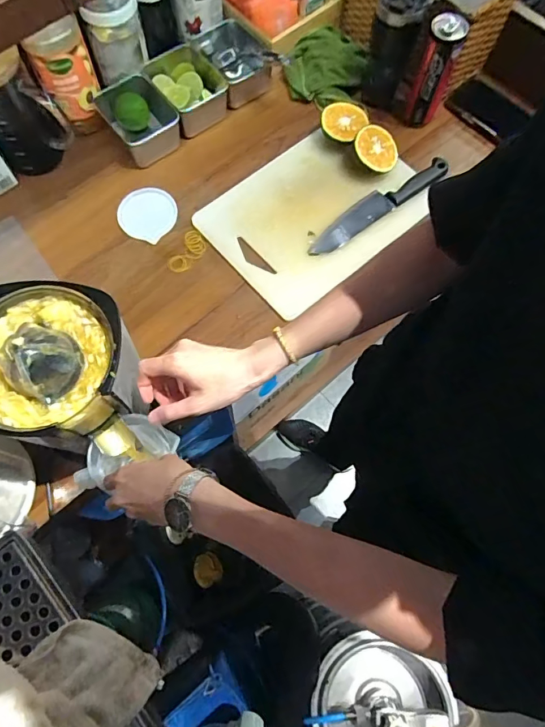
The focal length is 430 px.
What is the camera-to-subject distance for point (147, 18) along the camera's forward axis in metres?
0.778

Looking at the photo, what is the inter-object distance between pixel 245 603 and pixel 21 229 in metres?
0.874

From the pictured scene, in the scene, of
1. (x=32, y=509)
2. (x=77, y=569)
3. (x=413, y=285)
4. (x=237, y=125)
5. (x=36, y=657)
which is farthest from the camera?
(x=77, y=569)

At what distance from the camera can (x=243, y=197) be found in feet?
2.500

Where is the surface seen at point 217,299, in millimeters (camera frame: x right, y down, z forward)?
(-91, -98, 691)

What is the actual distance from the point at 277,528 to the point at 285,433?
109.7cm

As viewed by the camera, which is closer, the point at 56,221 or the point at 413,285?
the point at 413,285

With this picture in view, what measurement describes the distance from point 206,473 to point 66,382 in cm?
17.4

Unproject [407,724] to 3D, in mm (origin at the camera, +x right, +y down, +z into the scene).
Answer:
(213, 575, 648)

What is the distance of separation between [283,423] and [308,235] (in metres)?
0.815

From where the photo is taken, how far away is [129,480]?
1.304 ft

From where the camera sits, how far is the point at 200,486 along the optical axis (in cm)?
36.7

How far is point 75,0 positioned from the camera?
0.460 m

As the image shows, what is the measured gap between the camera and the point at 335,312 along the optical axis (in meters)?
0.429

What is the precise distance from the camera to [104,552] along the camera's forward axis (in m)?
1.164

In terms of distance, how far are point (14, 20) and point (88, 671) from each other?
0.591 metres

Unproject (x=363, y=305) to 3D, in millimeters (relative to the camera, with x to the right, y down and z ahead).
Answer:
(86, -53, 427)

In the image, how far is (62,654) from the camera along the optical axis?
298 millimetres

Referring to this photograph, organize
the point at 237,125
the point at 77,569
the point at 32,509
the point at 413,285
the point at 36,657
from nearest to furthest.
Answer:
the point at 36,657 → the point at 413,285 → the point at 32,509 → the point at 237,125 → the point at 77,569

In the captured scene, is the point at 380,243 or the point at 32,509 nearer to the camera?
the point at 32,509

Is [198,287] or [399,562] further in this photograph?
[198,287]

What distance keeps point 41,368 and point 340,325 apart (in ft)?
0.957

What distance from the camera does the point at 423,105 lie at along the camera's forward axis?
0.799 metres
